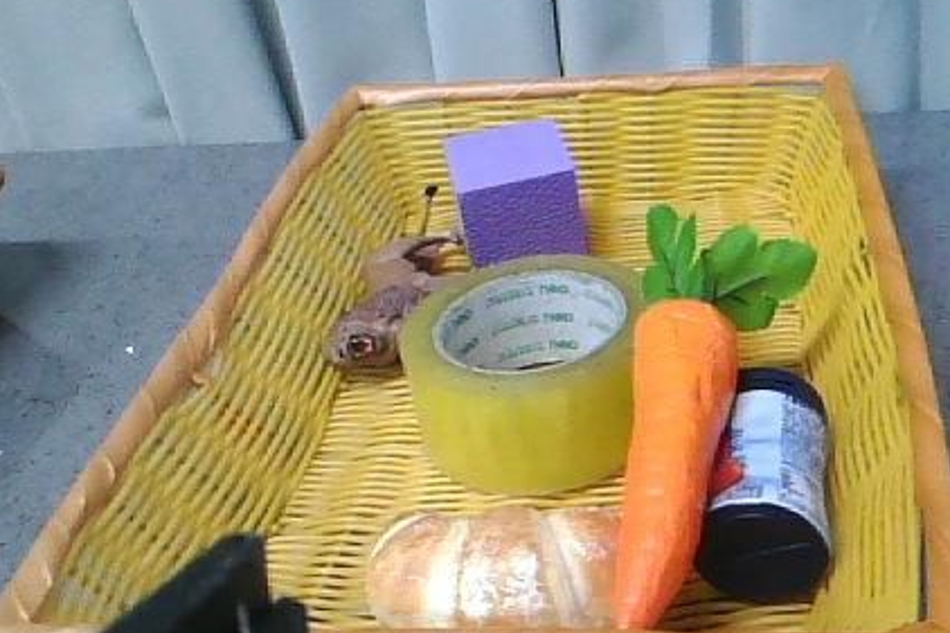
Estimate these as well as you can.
<question>Suppose someone rolled the yellow tape roll at 548,381 directly at the orange toy carrot at 723,291. Would it head toward the left or right of the photo?</question>
<answer>Right.</answer>
<question>Which sideways nudge to the orange toy carrot at 723,291 is the risky one with the yellow tape roll at 548,381 nearby, left or right from the camera's view?</question>
<answer>Left.</answer>
<question>In a coordinate system for this image where y increases upward, would the dark can at 768,523 get a lower y value than the orange toy carrot at 723,291?</question>
<answer>Yes.</answer>
<question>Which image half, right or left, should the arm drop a lid in so it is on the other side from the dark can at 768,523?</question>
<answer>Left.</answer>
<question>Say the dark can at 768,523 is blown rightward. Does it drift toward the edge or the middle of the image?</question>
<answer>The edge.</answer>
